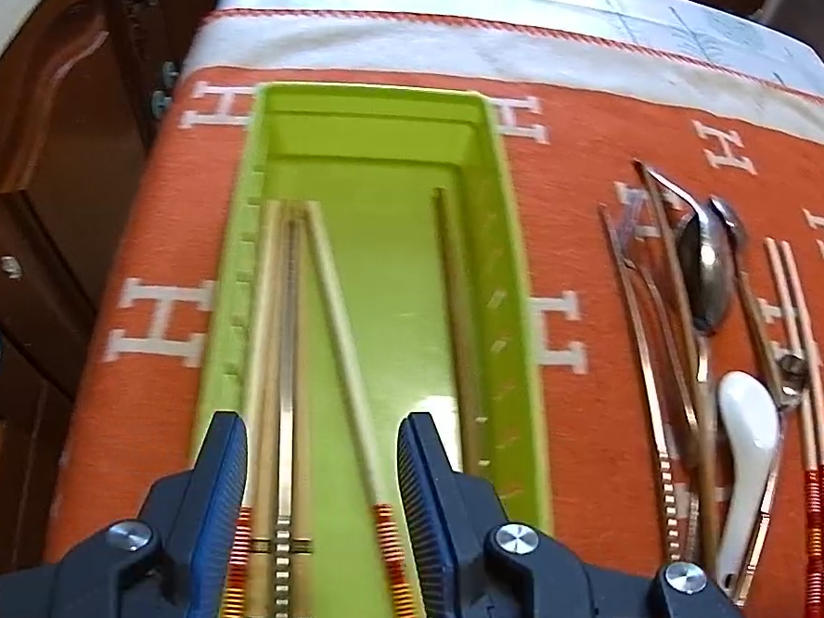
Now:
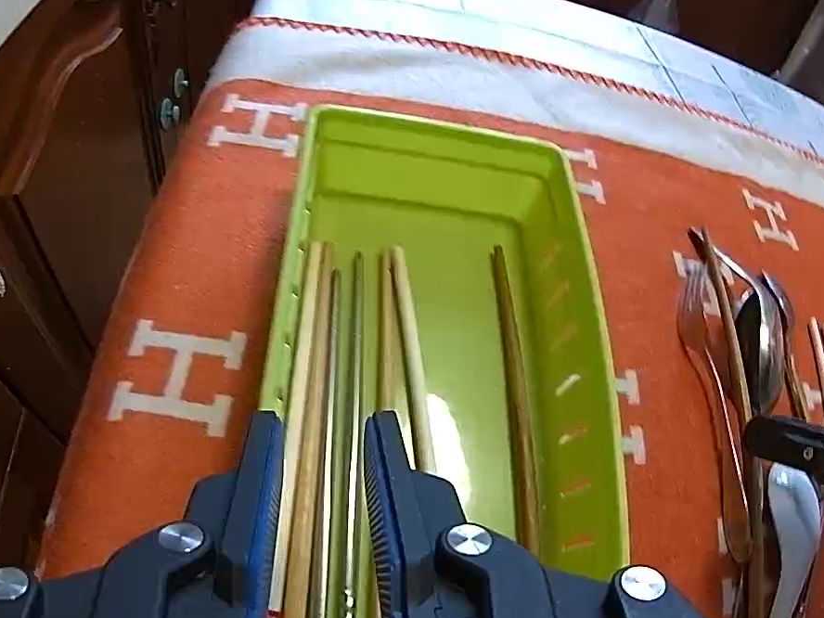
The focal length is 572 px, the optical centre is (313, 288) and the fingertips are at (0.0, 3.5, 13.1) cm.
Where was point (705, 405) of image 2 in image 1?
[648, 320]
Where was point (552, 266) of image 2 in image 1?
[483, 201]
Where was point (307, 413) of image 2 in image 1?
[268, 341]
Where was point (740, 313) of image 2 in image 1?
[681, 234]
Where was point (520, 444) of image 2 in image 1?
[458, 356]
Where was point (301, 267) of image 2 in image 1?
[255, 221]
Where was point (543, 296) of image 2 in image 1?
[477, 228]
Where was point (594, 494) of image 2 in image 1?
[516, 393]
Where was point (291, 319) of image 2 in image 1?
[248, 265]
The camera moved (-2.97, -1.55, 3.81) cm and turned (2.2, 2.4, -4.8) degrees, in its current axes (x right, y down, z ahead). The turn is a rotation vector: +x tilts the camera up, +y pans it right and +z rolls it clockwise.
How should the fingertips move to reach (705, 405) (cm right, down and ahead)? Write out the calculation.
In image 1: (648, 320)
Lens distortion: too large to triangulate
Depth by eye ~ 22.2 cm
Right of the camera ~ 18.7 cm
Down from the camera ~ 5.6 cm
From the fingertips = (right, down, depth) - fingertips = (18.7, 5.6, 22.2) - (0.0, 3.5, 13.1) = (18.7, 2.1, 9.1) cm
Would the fingertips close on that exact spot? no
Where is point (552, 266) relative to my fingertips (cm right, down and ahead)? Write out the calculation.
In image 1: (483, 201)
Lens distortion: too large to triangulate
Depth by eye ~ 23.1 cm
Right of the camera ~ 10.3 cm
Down from the camera ~ -0.9 cm
From the fingertips = (right, down, depth) - fingertips = (10.3, -0.9, 23.1) - (0.0, 3.5, 13.1) = (10.3, -4.4, 10.0) cm
Would the fingertips close on that exact spot? no
